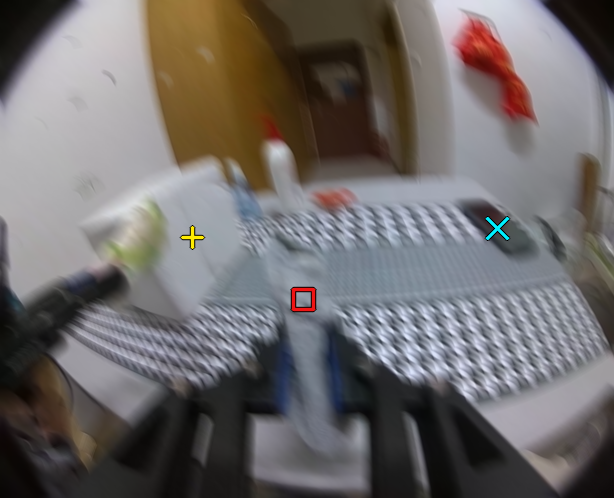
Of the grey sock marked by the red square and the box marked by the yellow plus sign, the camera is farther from the box.
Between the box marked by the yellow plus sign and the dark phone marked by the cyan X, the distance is 17.9in.
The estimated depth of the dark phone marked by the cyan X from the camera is 11.5in.
